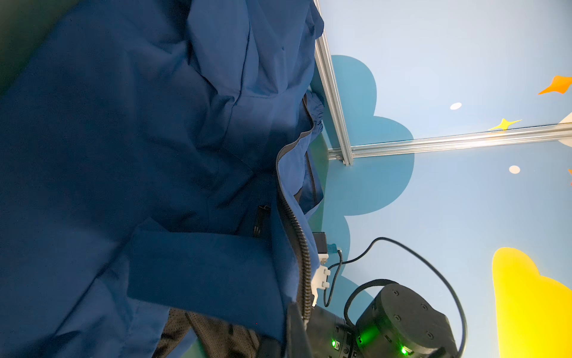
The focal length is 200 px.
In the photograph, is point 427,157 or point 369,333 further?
point 427,157

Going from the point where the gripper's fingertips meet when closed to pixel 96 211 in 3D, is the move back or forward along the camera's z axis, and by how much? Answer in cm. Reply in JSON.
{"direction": "forward", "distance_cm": 4.8}

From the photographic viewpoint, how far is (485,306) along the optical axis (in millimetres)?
548

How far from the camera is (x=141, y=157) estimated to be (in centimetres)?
16.8

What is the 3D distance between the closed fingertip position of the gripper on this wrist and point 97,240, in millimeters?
142

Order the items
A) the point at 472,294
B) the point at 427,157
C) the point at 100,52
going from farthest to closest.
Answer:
the point at 427,157 → the point at 472,294 → the point at 100,52

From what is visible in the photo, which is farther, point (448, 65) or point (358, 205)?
point (358, 205)

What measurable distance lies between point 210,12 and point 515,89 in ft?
2.382

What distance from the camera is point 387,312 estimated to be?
0.193m

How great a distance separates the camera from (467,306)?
56.3cm

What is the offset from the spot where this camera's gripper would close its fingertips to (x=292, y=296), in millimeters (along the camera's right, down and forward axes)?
(6, -5, 5)

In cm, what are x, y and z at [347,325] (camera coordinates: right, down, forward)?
(7.8, 14.4, 24.1)

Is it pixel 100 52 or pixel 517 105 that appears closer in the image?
pixel 100 52

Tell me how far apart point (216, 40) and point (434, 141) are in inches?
30.65

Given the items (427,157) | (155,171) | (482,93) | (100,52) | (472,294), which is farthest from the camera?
(427,157)

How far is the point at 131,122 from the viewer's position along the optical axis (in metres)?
0.157

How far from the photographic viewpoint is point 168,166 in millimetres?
191

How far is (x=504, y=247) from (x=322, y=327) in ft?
2.217

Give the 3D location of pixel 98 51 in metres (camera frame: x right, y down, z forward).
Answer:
(-0.125, -0.093, 0.136)

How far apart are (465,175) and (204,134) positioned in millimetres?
802

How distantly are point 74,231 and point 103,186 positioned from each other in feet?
0.106

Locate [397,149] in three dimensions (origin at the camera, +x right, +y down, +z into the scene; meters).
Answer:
(0.429, -0.161, 0.743)

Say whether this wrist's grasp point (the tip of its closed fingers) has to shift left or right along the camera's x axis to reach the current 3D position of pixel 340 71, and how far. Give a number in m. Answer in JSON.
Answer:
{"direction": "right", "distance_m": 0.158}

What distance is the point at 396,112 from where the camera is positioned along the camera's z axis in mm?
628

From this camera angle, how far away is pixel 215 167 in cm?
24.2

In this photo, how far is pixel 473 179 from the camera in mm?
637

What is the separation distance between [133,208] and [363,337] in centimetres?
24.2
